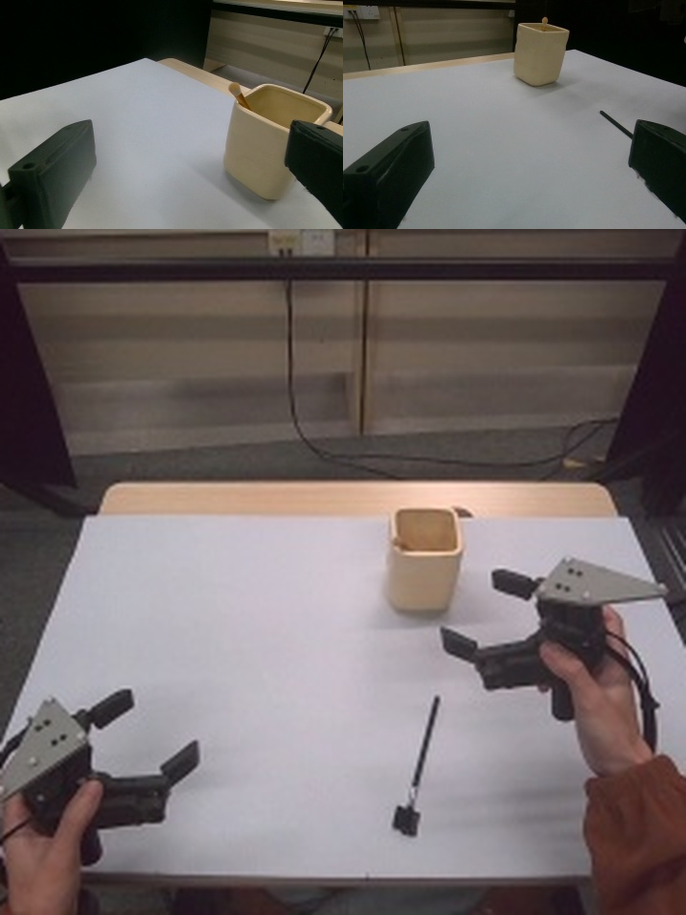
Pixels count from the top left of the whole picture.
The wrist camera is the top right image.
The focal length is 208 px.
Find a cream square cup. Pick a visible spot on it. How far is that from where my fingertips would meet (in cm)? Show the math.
Where the fingertips would meet: pixel (528, 128), depth ≈ 11.4 cm
Cream square cup: pixel (540, 53), depth ≈ 38.4 cm
Forward = object depth − fingertip depth = 38.4 − 11.4 = 27.0 cm
Right of the fingertips ≈ 4.6 cm
Down from the fingertips ≈ -12.0 cm
Straight-line distance = √(forward² + right² + down²) = √(27.0² + 4.6² + (-12.0)²) = 29.9 cm
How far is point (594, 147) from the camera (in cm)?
27.9
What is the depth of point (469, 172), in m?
0.222
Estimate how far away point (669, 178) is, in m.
0.077
